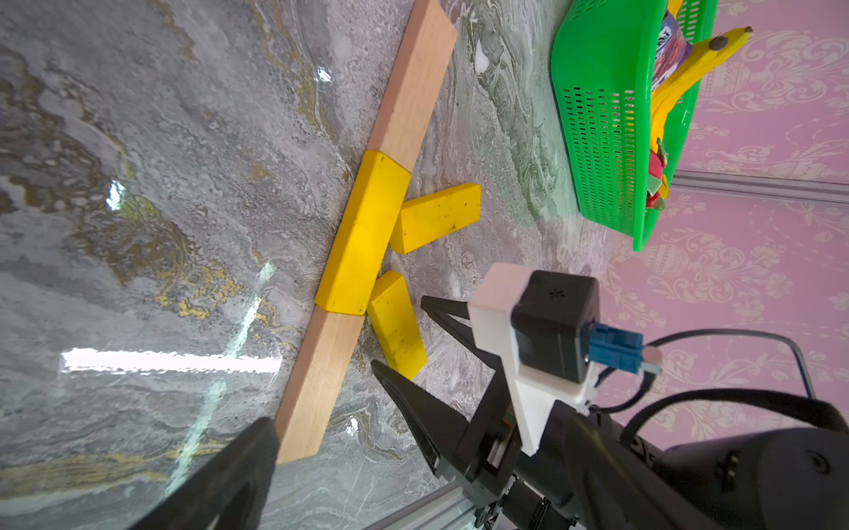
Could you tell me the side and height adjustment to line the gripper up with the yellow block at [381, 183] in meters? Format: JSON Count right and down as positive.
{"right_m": -0.023, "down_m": -0.047}
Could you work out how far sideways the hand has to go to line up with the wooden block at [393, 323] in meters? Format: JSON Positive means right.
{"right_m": -0.020}
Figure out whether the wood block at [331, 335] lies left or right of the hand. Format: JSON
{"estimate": "left"}
